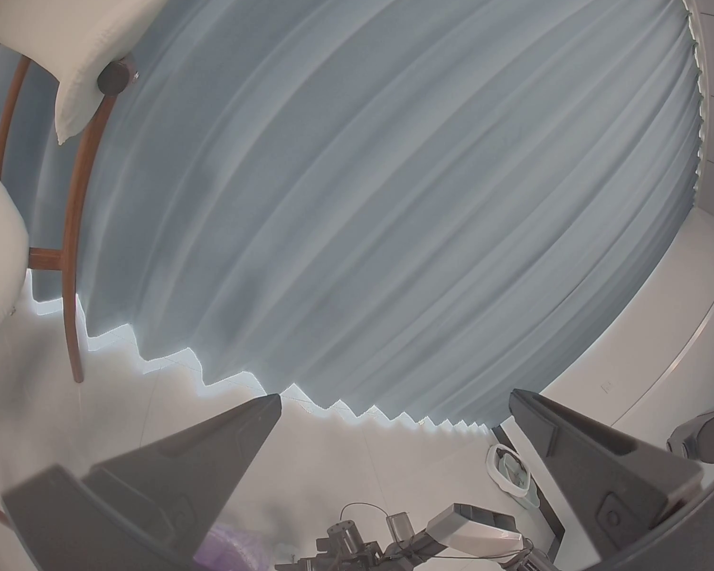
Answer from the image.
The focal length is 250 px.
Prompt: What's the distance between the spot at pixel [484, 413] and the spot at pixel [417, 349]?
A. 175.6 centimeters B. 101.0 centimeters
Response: B

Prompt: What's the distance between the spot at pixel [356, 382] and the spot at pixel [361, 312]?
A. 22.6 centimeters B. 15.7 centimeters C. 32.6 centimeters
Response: C

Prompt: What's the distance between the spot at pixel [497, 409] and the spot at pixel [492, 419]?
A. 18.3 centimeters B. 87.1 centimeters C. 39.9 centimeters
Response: A

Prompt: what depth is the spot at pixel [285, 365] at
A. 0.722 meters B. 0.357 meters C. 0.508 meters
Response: A

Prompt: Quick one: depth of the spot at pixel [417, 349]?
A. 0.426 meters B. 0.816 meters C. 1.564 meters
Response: B

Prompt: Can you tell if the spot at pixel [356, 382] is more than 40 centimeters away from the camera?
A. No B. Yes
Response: B

